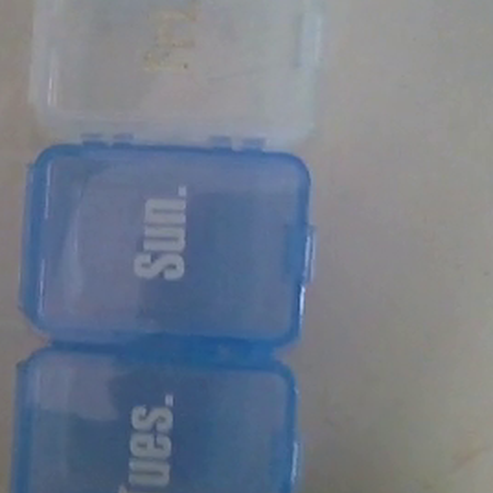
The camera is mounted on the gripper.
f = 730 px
If this photo were cut into a left photo and a right photo, which one, right or left, would the lid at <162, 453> mostly be missing from?
right

Cropping away the half of the image without the lid, which half would be kept, left or right?
left

Would the centre of the photo get closer to the pill box at <153, 243> if the pill box at <153, 243> were nudged slightly leftward?
no

